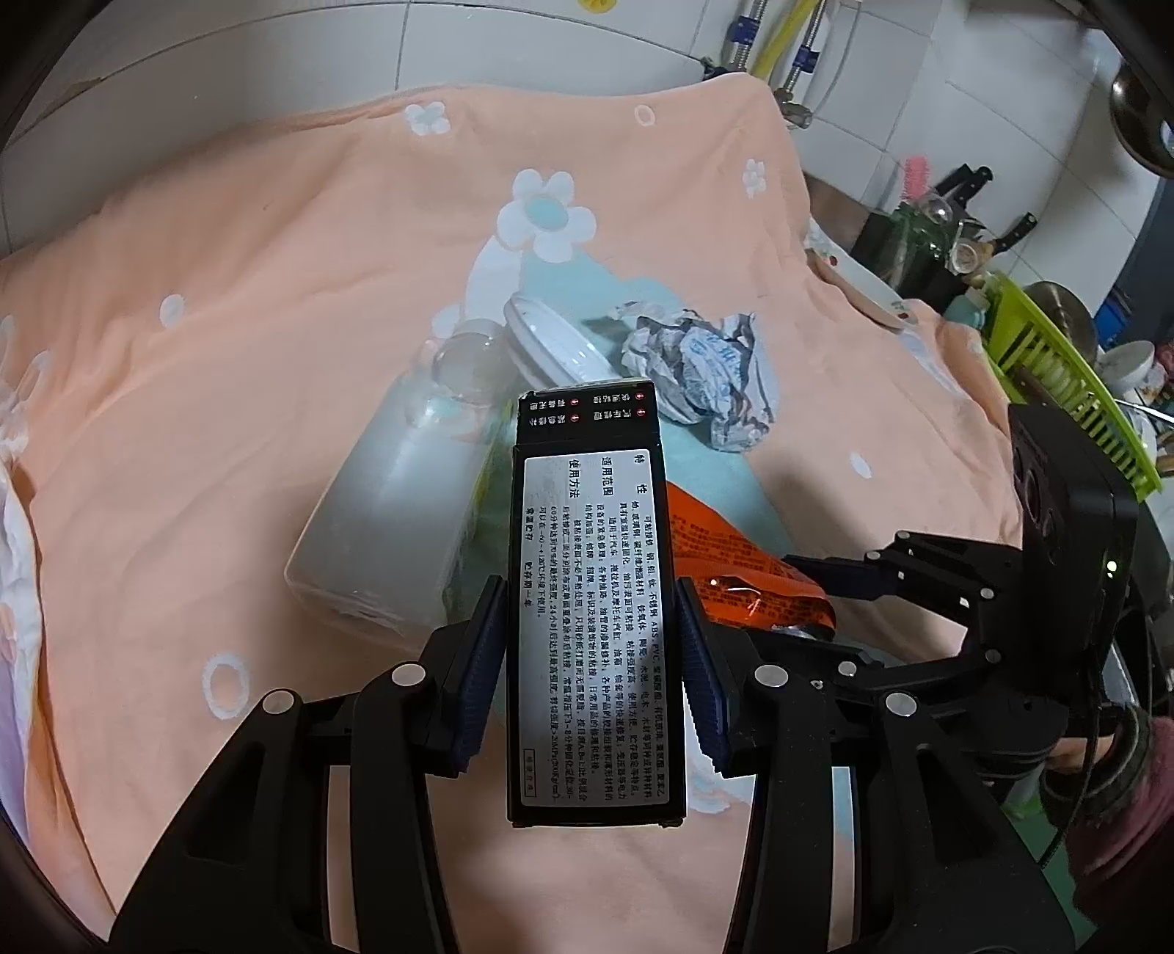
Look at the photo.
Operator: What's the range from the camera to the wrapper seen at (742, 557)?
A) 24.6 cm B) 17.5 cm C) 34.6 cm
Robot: B
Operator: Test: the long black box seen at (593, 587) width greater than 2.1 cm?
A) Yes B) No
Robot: A
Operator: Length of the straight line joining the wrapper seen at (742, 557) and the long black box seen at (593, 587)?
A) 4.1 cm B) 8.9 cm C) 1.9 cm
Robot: B
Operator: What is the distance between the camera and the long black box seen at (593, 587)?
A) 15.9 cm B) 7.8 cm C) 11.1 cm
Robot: C
